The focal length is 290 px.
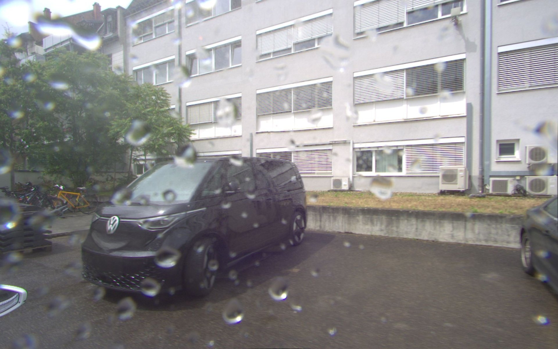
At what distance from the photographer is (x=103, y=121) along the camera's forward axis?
52.6ft

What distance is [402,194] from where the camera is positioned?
11.0 meters

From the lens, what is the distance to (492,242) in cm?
607

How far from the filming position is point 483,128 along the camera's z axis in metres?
10.5

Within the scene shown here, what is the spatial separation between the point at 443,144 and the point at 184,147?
1425 centimetres

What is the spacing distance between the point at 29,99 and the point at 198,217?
1313 cm

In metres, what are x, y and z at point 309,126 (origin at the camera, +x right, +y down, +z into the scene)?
(1.48, -2.53, 14.16)

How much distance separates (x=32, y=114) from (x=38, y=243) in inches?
434

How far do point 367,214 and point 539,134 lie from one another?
298 inches

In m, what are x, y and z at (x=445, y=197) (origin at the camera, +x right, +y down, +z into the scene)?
(5.91, 0.62, 10.17)

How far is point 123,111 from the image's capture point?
14069mm

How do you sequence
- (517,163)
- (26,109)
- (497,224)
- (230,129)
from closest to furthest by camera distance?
(497,224), (517,163), (26,109), (230,129)

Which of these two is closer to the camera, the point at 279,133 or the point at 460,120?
the point at 460,120

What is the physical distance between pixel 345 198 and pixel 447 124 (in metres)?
5.16

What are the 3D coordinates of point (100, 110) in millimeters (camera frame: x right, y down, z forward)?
(-8601, -3209, 13696)

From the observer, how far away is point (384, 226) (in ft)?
23.4

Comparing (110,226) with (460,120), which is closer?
(110,226)

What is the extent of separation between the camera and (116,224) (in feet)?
11.8

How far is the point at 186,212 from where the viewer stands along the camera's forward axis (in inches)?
138

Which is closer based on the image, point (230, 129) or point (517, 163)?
point (517, 163)

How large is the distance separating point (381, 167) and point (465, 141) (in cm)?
327

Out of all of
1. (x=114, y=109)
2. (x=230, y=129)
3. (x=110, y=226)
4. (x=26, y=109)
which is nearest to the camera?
(x=110, y=226)

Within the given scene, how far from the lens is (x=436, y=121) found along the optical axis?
11.3 meters
